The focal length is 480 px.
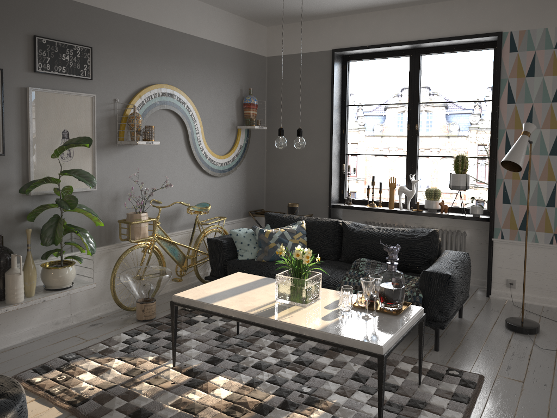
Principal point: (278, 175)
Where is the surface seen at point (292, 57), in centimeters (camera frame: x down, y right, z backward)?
(-147, 17, -597)

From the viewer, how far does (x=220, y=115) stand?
5.45 meters

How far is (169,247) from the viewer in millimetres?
4597

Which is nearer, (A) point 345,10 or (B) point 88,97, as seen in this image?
(B) point 88,97

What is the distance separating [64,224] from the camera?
378 centimetres

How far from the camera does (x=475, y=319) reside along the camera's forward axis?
13.8ft

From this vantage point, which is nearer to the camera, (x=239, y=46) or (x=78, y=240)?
(x=78, y=240)

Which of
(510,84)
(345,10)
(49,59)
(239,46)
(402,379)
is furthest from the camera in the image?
(239,46)

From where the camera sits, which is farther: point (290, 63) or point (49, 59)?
point (290, 63)

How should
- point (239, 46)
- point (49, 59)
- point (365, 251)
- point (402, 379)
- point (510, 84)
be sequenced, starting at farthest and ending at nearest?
point (239, 46)
point (510, 84)
point (365, 251)
point (49, 59)
point (402, 379)

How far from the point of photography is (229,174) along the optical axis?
18.5 feet

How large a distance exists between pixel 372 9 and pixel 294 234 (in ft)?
8.69

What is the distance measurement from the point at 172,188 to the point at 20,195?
1550 mm

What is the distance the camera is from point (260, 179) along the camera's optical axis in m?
6.19

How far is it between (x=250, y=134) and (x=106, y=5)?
231 centimetres

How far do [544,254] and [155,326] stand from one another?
143 inches

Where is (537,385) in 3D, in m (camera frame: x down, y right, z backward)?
(1.33, 1.64, -3.05)

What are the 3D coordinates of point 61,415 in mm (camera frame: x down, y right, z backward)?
(1310, -1192, -2641)

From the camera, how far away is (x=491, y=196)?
478 cm

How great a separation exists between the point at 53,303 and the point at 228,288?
156 cm

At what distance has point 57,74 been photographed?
3.73 meters

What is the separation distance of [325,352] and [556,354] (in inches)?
66.6

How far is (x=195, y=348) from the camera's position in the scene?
3.49m
